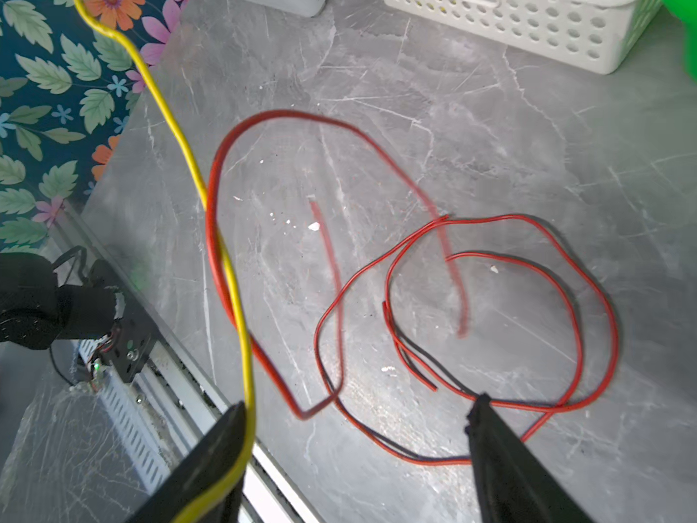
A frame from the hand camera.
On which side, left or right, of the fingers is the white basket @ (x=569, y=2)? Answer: Going by the photo, right.
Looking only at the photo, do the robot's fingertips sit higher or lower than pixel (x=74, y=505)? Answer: The robot's fingertips are higher in the photo.
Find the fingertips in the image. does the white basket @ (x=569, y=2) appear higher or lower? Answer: In the image, the white basket @ (x=569, y=2) appears higher than the fingertips.
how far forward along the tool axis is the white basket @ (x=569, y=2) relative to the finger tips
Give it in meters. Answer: Around 0.183 m forward.
